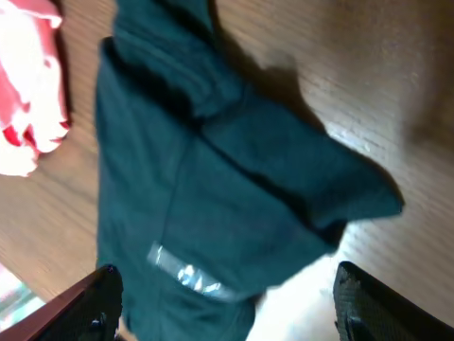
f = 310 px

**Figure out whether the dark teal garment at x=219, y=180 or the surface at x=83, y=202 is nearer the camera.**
the dark teal garment at x=219, y=180

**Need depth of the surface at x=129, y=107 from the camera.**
5.4in

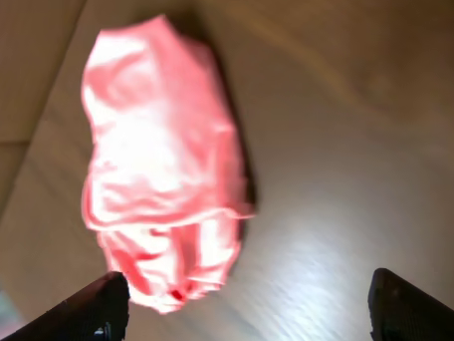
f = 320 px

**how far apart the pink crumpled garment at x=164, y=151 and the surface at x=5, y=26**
7.3in

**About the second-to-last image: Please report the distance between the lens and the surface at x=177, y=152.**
5.5in

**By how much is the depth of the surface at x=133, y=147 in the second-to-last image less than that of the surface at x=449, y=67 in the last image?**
1.3in

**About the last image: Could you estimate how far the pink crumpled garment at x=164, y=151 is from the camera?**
9.0in

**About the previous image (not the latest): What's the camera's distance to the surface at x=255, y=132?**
5.3in

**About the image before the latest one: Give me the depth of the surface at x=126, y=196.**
6.5in

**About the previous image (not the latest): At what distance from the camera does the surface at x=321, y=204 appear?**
5.5in

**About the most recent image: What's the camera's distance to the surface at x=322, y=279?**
9.1in

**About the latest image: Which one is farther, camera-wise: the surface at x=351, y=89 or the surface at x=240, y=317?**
the surface at x=240, y=317

